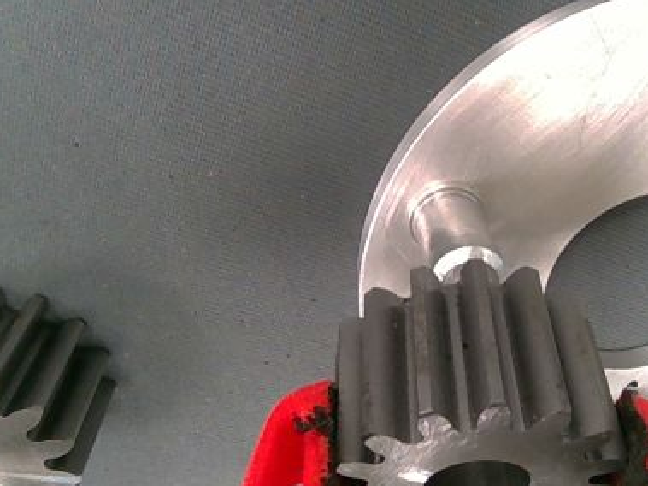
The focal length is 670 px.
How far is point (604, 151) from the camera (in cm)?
14.0
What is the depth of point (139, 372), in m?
0.17
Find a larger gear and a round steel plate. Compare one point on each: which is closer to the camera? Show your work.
Larger gear: pixel (477, 418), depth ≈ 8.0 cm
Round steel plate: pixel (642, 89), depth ≈ 13.3 cm
Depths: 8.0 < 13.3
Answer: larger gear
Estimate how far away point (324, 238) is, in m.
0.15
